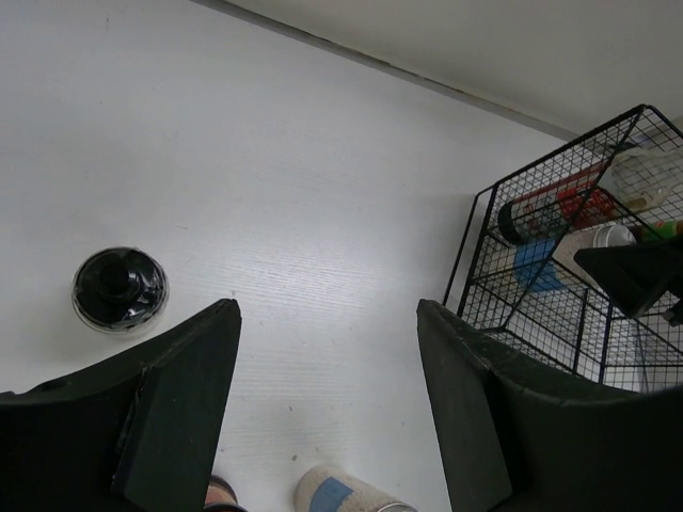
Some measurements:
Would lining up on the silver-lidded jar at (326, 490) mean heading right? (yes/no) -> no
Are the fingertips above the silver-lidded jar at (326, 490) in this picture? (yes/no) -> yes
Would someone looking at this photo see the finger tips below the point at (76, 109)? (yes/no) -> yes
